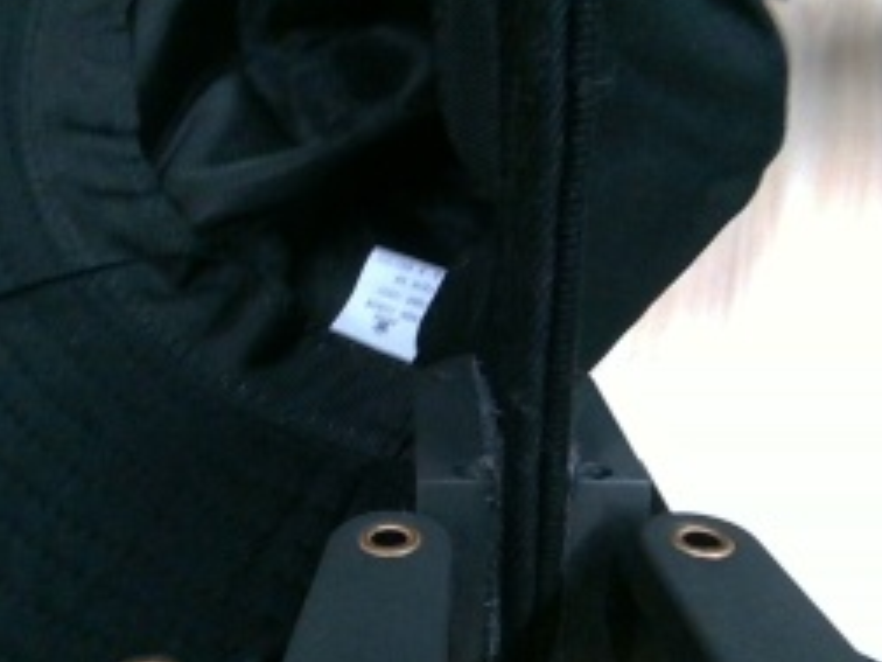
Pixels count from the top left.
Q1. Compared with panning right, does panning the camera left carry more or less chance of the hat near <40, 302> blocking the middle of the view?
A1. more

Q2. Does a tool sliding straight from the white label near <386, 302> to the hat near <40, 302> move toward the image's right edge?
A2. no

